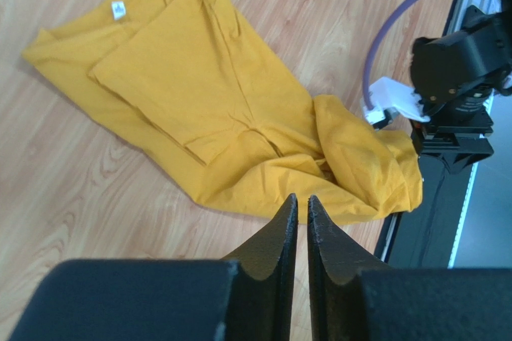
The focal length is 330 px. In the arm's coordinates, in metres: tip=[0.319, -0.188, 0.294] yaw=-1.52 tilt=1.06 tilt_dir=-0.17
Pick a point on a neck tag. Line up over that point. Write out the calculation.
Neck tag: at (117, 10)
Spot straight below the gripper: (223, 208)
Error right in the picture ≈ -0.138 m
Error up in the picture ≈ 0.237 m
Picture right, in the arm's axes = (cos(yaw), sin(yaw)) = (cos(-1.52), sin(-1.52)) = (0.051, -0.999)
Picture up, in the arm's axes = (-sin(yaw), cos(yaw)) = (0.999, 0.051)
Move = error right * picture right + error up * picture up = -0.138 * (0.051, -0.999) + 0.237 * (0.999, 0.051) = (0.230, 0.150) m
New position = tip + move = (0.319, -0.188) + (0.230, 0.150) = (0.549, -0.038) m
Distance to move = sqrt(0.230^2 + 0.150^2) = 0.275 m
Lined up already (within 0.02 m)? 0.275 >= 0.02, so no
